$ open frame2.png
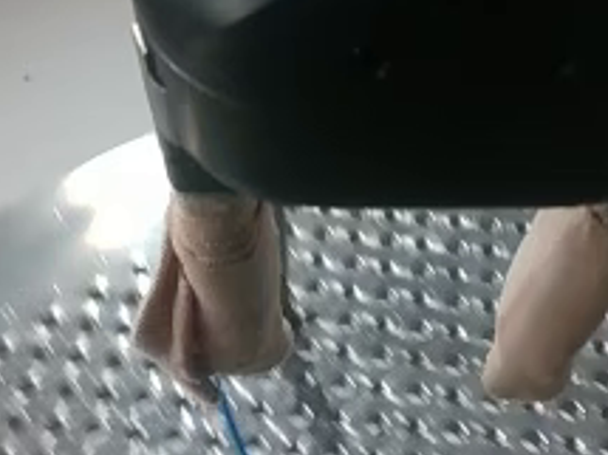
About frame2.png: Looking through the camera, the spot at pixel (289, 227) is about 36.6 centimetres away.
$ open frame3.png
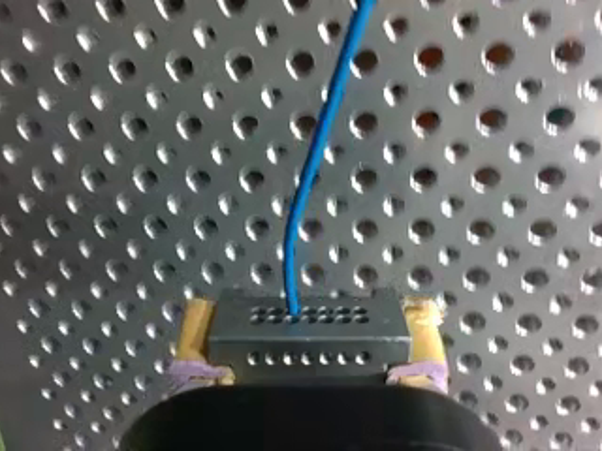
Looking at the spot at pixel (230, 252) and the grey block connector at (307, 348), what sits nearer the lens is the grey block connector at (307, 348).
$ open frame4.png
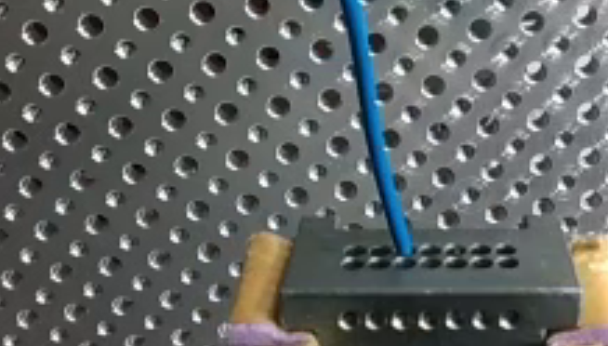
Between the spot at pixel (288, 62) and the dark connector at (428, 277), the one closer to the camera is the dark connector at (428, 277).
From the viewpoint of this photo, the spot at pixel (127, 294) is 36.4 centimetres away.
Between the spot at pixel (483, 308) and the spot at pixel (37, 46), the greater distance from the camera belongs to the spot at pixel (37, 46).
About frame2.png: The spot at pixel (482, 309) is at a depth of 34.0 centimetres.
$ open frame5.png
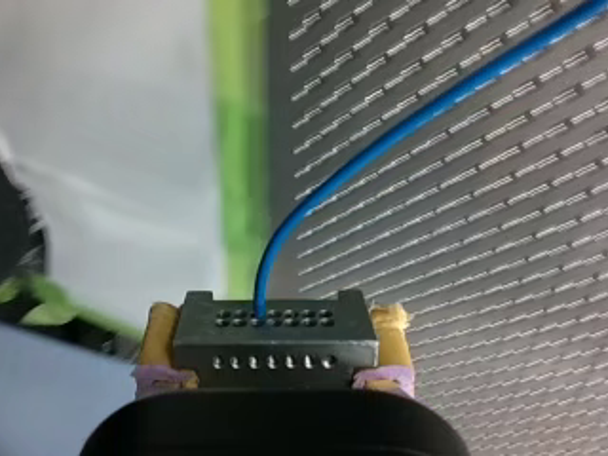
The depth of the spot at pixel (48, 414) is 78.8 centimetres.
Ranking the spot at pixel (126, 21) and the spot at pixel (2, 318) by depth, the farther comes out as the spot at pixel (2, 318).
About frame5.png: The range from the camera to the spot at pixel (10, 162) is 59.8 centimetres.
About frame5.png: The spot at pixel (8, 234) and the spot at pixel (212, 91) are 36.3 centimetres apart.
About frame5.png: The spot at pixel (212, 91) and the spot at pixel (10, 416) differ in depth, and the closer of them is the spot at pixel (212, 91).
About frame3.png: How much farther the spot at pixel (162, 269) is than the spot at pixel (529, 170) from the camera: 4.2 centimetres.
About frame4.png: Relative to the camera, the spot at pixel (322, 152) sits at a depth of 33.1 centimetres.
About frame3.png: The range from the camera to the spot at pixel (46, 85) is 19.0 centimetres.
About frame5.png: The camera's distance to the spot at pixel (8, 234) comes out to 62.4 centimetres.
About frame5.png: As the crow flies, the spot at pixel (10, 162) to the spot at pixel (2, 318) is 23.2 centimetres.
